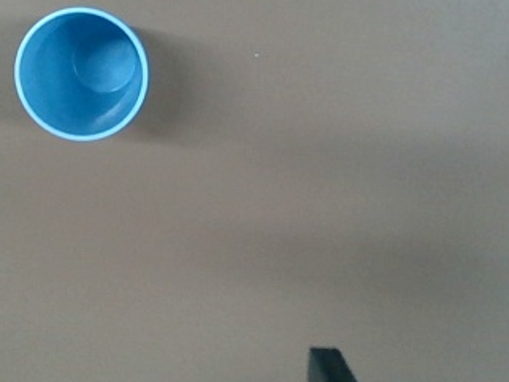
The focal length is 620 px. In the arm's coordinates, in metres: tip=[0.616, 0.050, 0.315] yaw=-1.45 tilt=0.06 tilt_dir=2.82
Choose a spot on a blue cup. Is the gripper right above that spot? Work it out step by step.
Blue cup: pixel (80, 64)
Where the gripper would land: (167, 144)
Gap right in the image ≈ -0.065 m
Gap up in the image ≈ 0.063 m
Image right, in the arm's axes = (cos(yaw), sin(yaw)) = (cos(-1.45), sin(-1.45)) = (0.121, -0.993)
Image up, in the arm's axes = (-sin(yaw), cos(yaw)) = (0.993, 0.121)
Move = gap right × image right + gap up × image up = -0.065 × (0.121, -0.993) + 0.063 × (0.993, 0.121) = (0.055, 0.072) m
Goal = tip + move = (0.616, 0.050) + (0.055, 0.072) = (0.671, 0.122) m
Length of the move = √(0.055² + 0.072²) = 0.091 m
Lined up (within 0.02 m)? 0.091 ≥ 0.02, so no
